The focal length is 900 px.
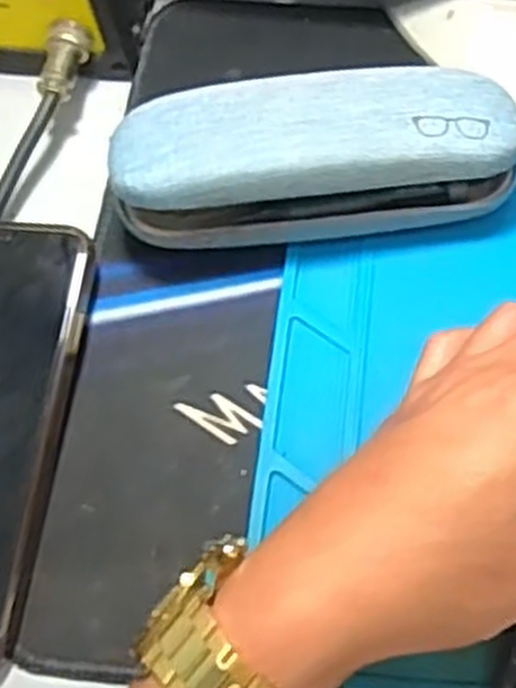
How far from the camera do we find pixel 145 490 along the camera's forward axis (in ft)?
1.10

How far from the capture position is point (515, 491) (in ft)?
0.81

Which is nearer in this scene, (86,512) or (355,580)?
(355,580)

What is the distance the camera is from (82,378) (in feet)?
1.17

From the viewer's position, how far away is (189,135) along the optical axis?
0.33m

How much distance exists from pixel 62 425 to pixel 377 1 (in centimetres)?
23.6

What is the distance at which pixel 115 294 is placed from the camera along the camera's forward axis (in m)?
0.37

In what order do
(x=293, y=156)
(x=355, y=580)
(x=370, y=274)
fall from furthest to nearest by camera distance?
(x=370, y=274), (x=293, y=156), (x=355, y=580)

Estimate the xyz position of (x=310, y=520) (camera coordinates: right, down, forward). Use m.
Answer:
(0.016, 0.050, 0.264)

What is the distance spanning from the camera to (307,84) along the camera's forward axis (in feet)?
1.13

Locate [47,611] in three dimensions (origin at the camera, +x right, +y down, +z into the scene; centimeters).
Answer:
(-7.0, 8.9, 32.5)

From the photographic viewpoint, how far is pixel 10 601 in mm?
319

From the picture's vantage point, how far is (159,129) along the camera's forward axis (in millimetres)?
337

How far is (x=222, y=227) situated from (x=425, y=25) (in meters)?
0.14

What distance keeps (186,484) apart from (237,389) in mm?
39

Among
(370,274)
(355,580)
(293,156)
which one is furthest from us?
(370,274)

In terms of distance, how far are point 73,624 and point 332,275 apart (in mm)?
155

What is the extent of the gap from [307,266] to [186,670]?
0.16m

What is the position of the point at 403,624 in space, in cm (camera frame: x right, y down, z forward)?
(3.9, 7.4, 24.4)

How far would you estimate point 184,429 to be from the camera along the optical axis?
1.123ft

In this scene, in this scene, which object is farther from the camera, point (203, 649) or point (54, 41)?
point (54, 41)

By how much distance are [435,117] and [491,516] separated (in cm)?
15.3

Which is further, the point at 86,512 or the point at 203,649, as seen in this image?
the point at 86,512
